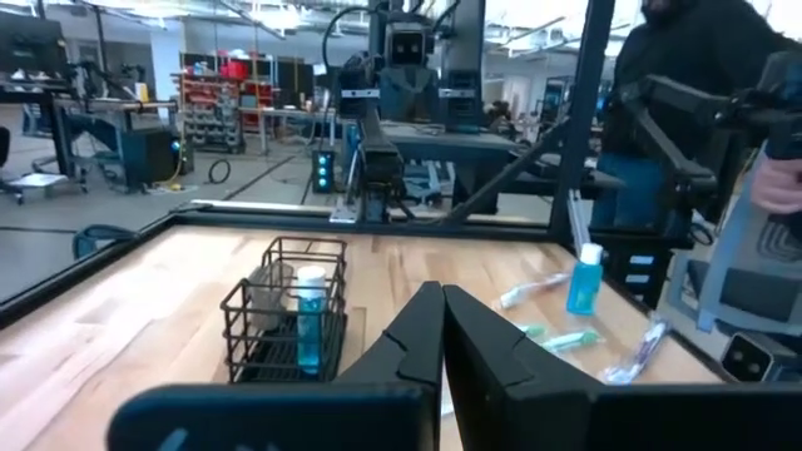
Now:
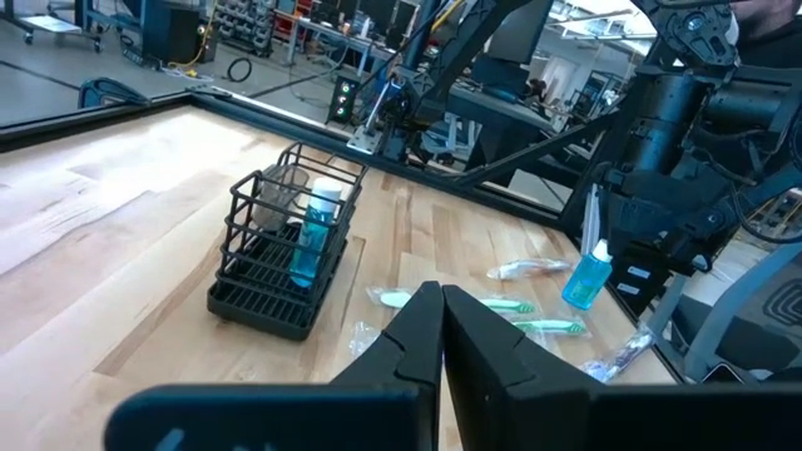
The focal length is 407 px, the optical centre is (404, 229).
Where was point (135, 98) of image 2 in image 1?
[124, 234]
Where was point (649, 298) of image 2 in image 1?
[661, 283]
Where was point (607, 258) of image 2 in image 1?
[596, 261]
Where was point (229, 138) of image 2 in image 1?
[219, 245]
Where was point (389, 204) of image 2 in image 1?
[382, 266]
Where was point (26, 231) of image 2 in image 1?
[45, 393]
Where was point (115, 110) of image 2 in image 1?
[108, 251]
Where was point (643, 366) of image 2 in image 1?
[665, 356]
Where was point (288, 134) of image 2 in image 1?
[273, 226]
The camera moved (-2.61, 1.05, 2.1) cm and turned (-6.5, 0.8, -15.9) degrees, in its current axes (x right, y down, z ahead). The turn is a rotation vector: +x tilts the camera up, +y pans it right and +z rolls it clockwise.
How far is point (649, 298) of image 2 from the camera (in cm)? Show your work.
Same point in image 1: (661, 283)
Lens distortion: small
With the camera's turn undone = (661, 283) rotated by (6.5, -0.8, 15.9) degrees = (631, 302)
Shift in x = 631 − 649 = -18 px
Pixels from centre = 631 − 404 = 227 px
Depth = (focal length × move right − pixels from centre × move ahead) / shift = (407 × (-2.61) − 227 × 2.1) / (-18) = (-1062.27 − 476.7) / (-18) = -1538.97 / (-18) = 85.5 cm
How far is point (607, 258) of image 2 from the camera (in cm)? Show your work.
Same point in image 1: (596, 261)
Lens distortion: small
With the camera's turn undone = (596, 261) rotated by (6.5, -0.8, 15.9) degrees = (578, 265)
Shift in x = 578 − 607 = -29 px
Pixels from centre = 578 − 404 = 174 px
Depth = (focal length × move right − pixels from centre × move ahead) / shift = (407 × (-2.61) − 174 × 2.1) / (-29) = (-1062.27 − 365.4) / (-29) = -1427.67 / (-29) = 49.2 cm
